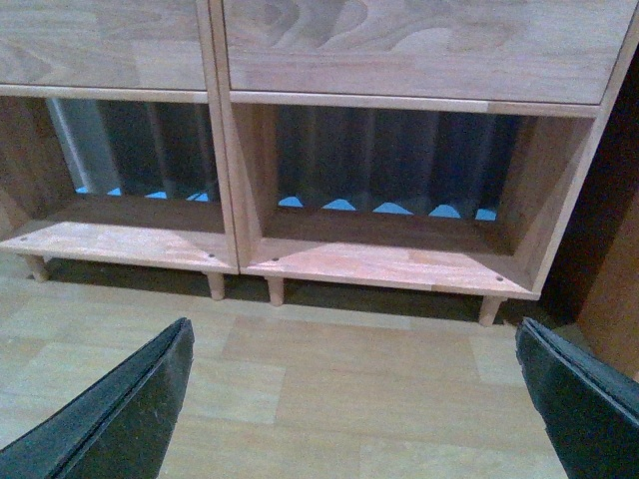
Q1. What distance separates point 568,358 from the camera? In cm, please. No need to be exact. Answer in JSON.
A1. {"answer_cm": 8}

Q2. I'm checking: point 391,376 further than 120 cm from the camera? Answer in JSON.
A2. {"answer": false}

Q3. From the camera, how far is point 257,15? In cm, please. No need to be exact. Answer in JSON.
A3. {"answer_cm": 56}

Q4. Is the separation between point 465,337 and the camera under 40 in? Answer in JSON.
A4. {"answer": true}

